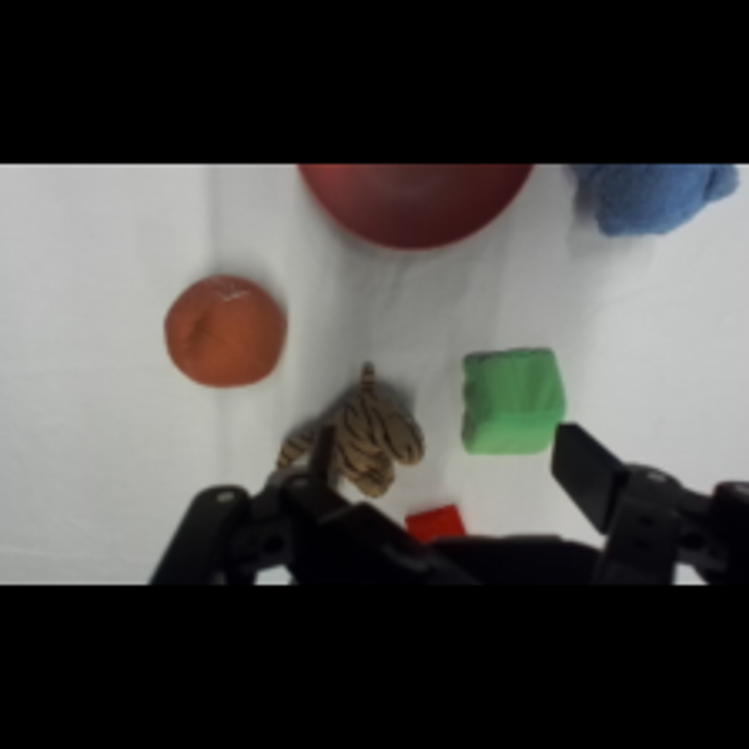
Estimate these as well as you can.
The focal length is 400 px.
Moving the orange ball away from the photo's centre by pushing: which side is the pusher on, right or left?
right
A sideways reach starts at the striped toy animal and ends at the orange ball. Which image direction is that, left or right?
left
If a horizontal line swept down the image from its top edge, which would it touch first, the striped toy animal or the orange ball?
the orange ball
